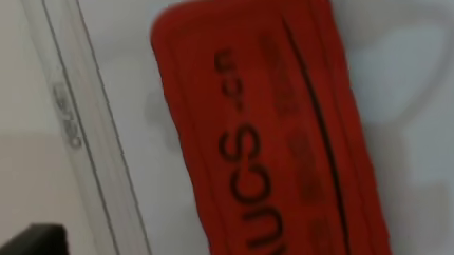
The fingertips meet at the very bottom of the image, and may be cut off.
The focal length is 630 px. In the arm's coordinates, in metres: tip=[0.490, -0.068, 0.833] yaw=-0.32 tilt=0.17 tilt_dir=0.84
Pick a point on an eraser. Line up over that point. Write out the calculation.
Eraser: at (272, 161)
Where the gripper would land: (277, 131)
Offset right in the image ≈ -0.001 m
Offset up in the image ≈ -0.009 m
Image right, in the arm's axes = (cos(yaw), sin(yaw)) = (cos(-0.32), sin(-0.32)) = (0.949, -0.315)
Image up, in the arm's axes = (-sin(yaw), cos(yaw)) = (0.315, 0.949)
Move = offset right × image right + offset up × image up = -0.001 × (0.949, -0.315) + (-0.009) × (0.315, 0.949) = (-0.004, -0.008) m
Target = tip + move = (0.490, -0.068) + (-0.004, -0.008) = (0.486, -0.076) m
Length of the move = √((-0.004)² + (-0.008)²) = 0.009 m
Lined up to begin with (within 0.02 m)? 0.009 < 0.02, so yes
